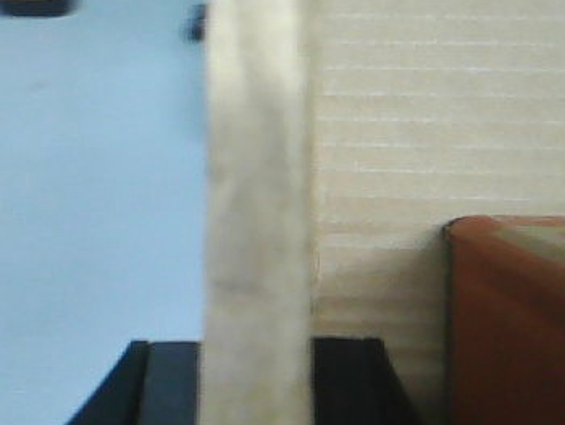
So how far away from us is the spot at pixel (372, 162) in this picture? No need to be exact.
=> Roughly 0.25 meters from the viewpoint.
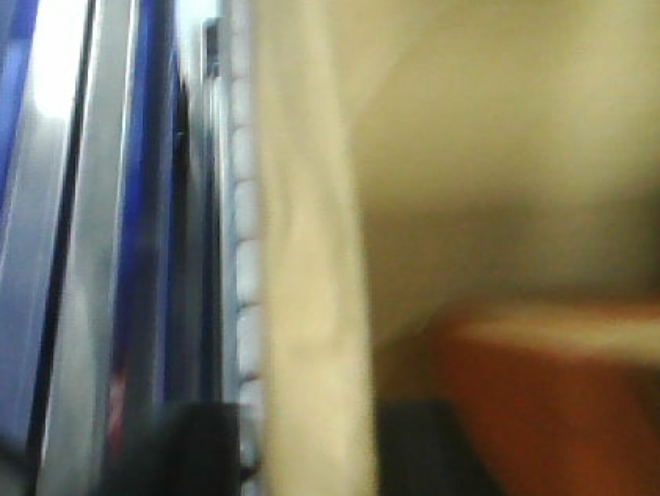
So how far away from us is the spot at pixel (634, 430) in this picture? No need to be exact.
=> Roughly 0.18 meters from the viewpoint.
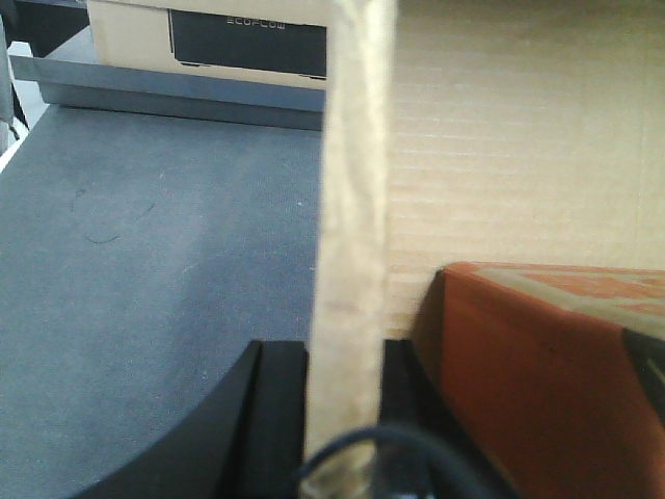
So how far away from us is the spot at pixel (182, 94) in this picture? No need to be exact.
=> Roughly 0.78 meters from the viewpoint.
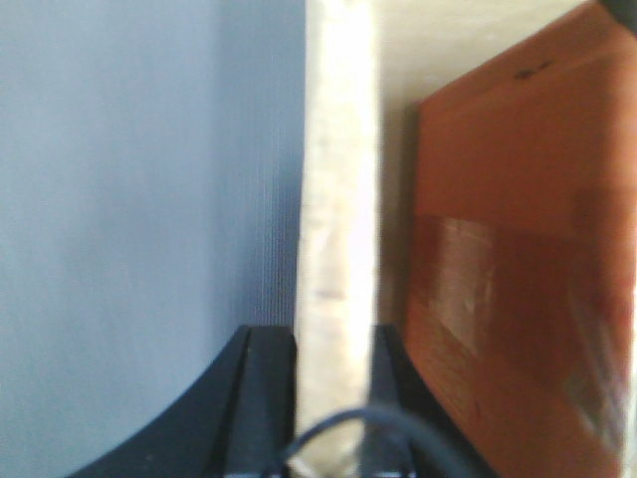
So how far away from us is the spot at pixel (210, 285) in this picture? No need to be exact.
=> Roughly 0.32 meters from the viewpoint.
